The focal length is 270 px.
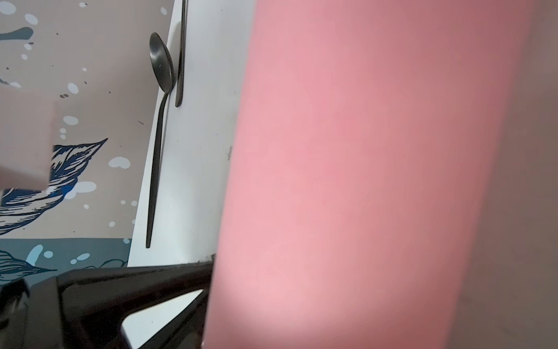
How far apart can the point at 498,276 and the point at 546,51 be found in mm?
53

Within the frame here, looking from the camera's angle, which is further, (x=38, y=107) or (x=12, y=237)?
(x=12, y=237)

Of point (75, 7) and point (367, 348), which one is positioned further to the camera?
point (75, 7)

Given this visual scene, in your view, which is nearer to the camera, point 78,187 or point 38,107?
point 38,107

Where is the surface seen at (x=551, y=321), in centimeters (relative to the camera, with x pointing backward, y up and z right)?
(-6.0, -3.1, 6.2)

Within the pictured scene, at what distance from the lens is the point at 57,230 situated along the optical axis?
0.37 meters

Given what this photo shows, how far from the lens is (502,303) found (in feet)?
0.22

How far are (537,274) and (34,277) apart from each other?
1.688 feet

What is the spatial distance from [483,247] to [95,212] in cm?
45.7

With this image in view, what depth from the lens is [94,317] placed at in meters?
0.09

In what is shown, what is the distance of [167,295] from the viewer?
0.383 ft

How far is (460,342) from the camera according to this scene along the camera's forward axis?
0.07m

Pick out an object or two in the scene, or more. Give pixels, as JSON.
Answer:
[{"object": "curved paper", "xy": [343, 166]}]

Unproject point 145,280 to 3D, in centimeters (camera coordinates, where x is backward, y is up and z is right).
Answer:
(-11.3, -4.3, -5.9)

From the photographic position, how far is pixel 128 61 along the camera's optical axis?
376mm

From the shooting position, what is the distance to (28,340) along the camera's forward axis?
7.2cm

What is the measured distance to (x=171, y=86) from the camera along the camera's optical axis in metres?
0.28

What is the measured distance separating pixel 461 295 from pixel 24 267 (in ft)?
1.62
